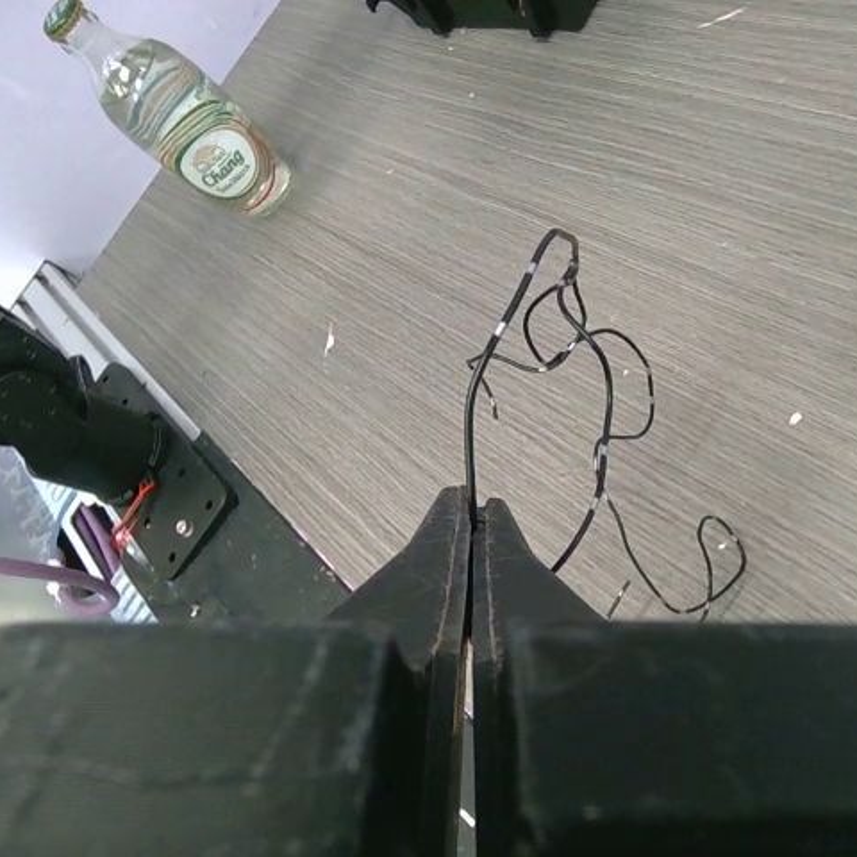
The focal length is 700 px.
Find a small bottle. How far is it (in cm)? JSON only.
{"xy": [166, 106], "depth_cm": 43.6}
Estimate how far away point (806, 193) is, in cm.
32.4
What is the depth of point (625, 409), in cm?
33.0
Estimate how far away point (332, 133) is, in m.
0.517
